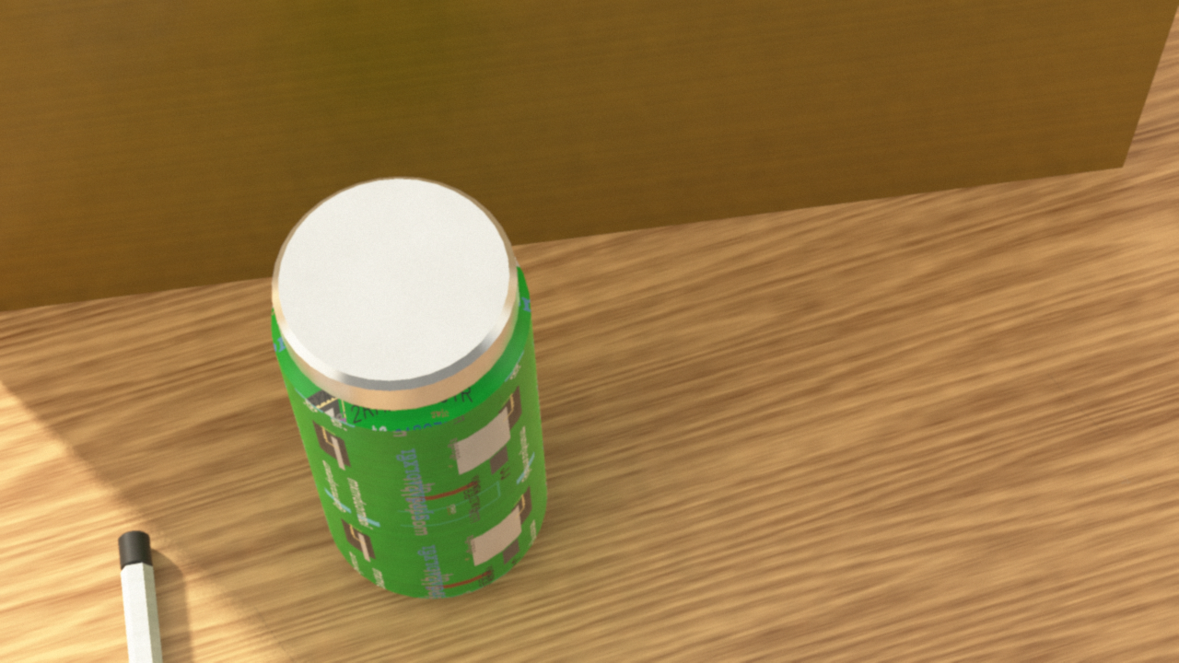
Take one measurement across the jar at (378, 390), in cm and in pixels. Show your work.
Physical span ~ 6.8 cm
Opposite edges: (289, 399), (536, 376)
Span in pixels = sqrt((536 - 289)**2 + (399 - 376)**2) = 248 px
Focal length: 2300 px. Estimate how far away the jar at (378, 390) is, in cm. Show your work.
Depth = focal length * physical span / span in pixels = 2300 * 6.8 / 248 = 63.1 cm
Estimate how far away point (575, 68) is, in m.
0.68
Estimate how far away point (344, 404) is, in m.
0.60
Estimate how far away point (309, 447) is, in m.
0.65
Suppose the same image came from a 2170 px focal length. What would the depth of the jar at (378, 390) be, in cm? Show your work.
Depth = focal length * physical span / span in pixels = 2170 * 6.8 / 248 = 59.5 cm
